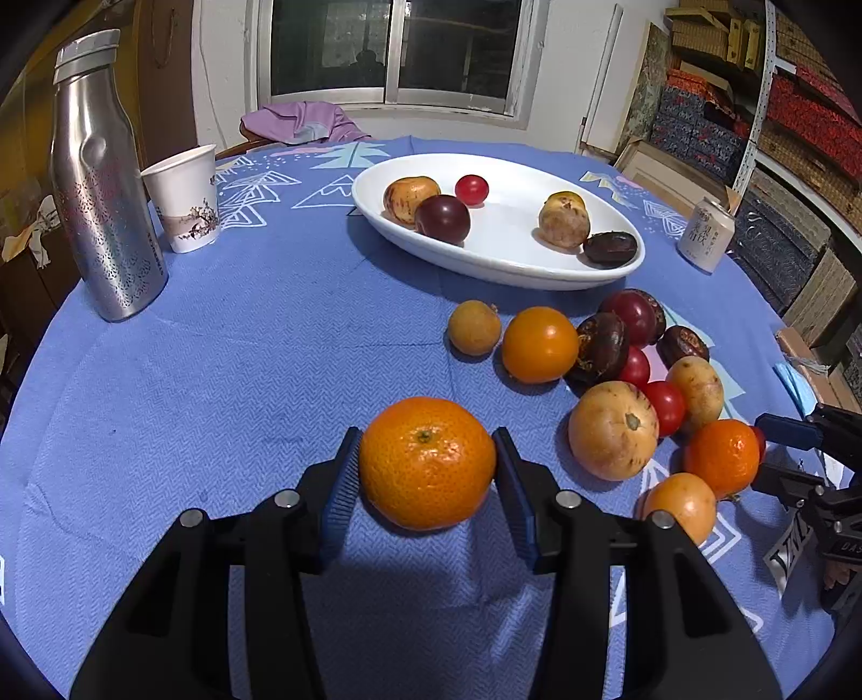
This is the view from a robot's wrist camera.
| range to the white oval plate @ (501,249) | 9.5 in. |
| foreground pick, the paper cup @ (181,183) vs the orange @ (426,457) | The orange. |
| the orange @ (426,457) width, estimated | 1.7 in. |
